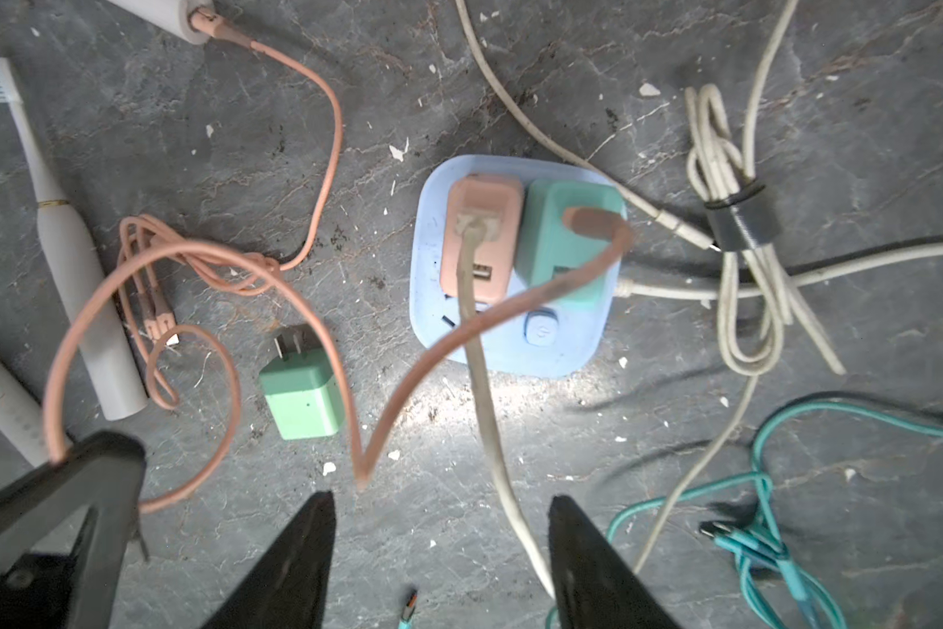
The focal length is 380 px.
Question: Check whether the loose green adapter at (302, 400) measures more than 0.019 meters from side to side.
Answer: Yes.

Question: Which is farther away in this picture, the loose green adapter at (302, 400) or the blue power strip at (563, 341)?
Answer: The loose green adapter.

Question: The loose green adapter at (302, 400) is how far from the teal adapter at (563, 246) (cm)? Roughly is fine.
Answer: 17 centimeters.

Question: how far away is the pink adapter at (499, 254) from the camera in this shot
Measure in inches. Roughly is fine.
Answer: 5 inches.

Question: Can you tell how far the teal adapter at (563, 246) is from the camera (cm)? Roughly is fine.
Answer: 13 centimeters.

